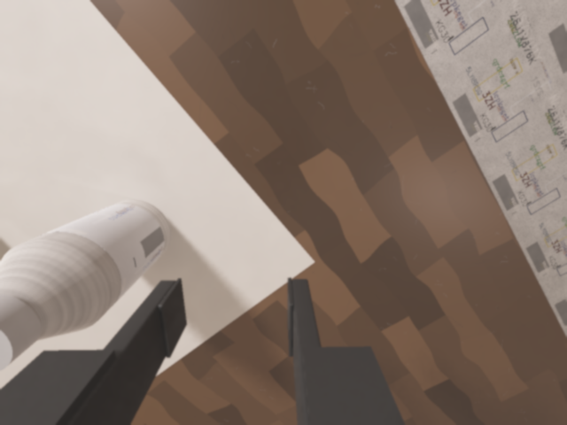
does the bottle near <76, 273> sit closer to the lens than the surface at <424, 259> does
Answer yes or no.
yes
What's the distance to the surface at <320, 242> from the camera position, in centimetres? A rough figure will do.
23 centimetres
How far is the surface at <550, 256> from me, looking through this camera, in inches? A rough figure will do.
46 inches
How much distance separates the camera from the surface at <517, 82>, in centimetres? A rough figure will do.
96 centimetres
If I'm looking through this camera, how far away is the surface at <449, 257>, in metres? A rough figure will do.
0.24 metres
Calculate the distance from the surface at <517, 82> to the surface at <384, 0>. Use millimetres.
1179 millimetres
